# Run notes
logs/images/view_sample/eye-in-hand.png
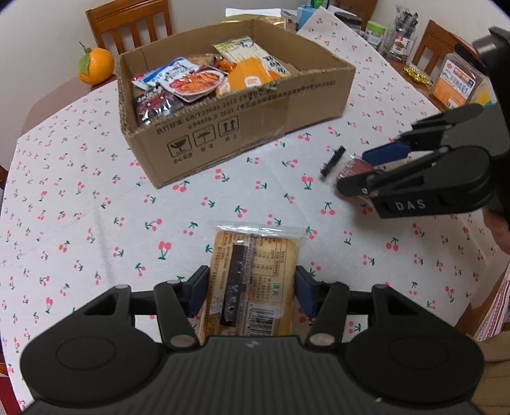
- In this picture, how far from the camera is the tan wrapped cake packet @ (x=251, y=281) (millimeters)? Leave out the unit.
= 140
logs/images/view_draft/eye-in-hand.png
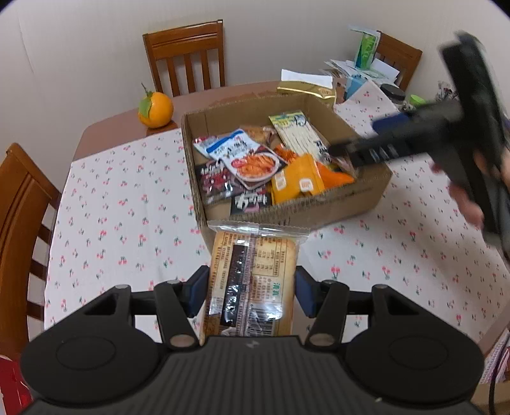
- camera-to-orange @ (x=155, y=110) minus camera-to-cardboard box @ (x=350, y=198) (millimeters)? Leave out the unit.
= 156
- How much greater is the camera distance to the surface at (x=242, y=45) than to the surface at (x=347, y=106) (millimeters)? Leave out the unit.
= 514
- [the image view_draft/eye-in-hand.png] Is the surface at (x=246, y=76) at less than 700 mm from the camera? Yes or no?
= No
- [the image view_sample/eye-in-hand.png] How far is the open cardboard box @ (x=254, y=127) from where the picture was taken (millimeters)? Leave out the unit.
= 228
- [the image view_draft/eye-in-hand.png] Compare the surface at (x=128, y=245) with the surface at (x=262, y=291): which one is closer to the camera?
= surface at (x=262, y=291)
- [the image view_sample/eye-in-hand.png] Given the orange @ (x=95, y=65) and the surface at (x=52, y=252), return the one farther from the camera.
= orange @ (x=95, y=65)
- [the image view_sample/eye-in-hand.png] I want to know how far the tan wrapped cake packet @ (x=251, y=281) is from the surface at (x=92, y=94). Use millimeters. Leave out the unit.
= 458
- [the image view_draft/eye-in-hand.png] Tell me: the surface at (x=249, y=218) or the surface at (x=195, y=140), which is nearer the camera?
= surface at (x=249, y=218)
